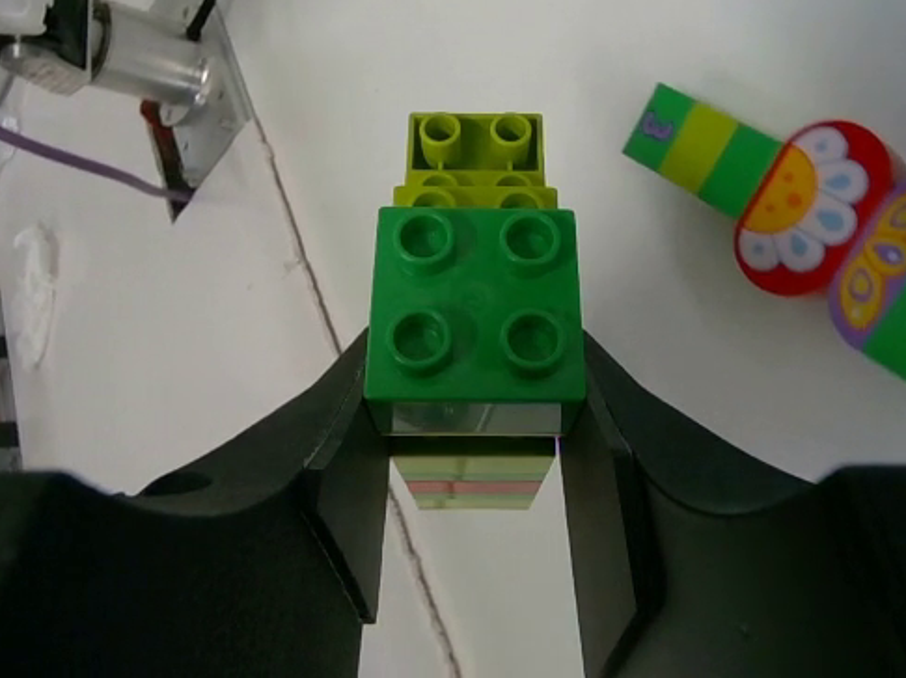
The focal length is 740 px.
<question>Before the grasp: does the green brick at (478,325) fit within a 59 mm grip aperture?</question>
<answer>yes</answer>
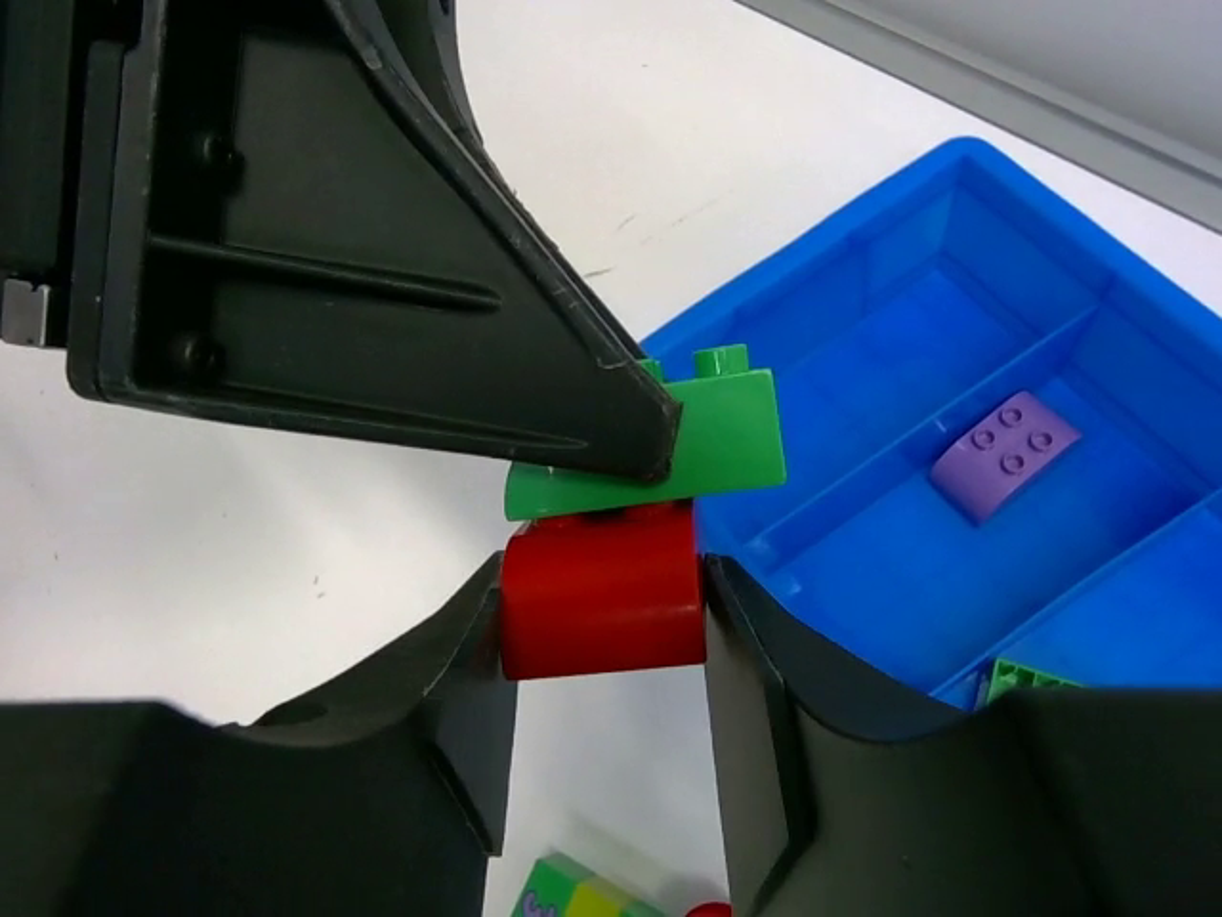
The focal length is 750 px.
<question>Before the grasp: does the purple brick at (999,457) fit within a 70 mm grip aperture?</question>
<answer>yes</answer>
